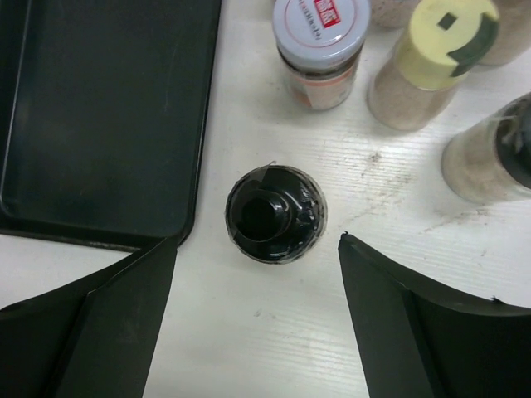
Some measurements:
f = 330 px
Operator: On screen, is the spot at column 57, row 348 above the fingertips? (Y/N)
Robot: N.
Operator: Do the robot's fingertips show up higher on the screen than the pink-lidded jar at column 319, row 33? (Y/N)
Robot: N.
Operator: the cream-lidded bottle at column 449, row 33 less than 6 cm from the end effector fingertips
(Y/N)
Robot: N.
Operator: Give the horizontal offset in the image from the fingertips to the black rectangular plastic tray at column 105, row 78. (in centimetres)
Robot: 15.8 cm left.
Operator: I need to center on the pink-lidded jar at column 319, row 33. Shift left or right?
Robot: Right.
